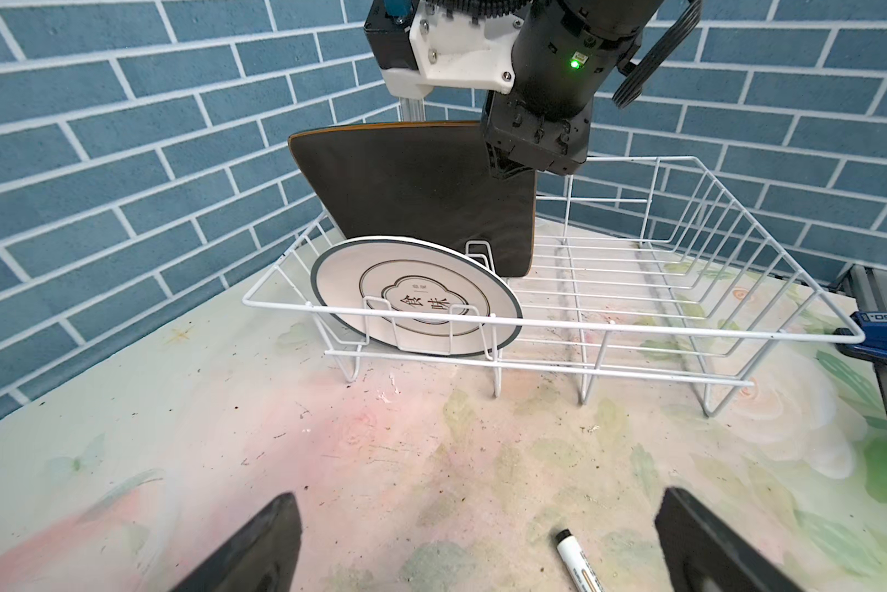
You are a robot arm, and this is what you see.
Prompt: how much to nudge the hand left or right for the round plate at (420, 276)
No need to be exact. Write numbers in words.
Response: Left by four centimetres.

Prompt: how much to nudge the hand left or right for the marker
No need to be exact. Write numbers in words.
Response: Right by seven centimetres.

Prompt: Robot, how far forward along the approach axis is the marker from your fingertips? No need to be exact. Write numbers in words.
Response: Nine centimetres.

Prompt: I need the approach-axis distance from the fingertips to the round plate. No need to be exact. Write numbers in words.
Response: Twenty-one centimetres.

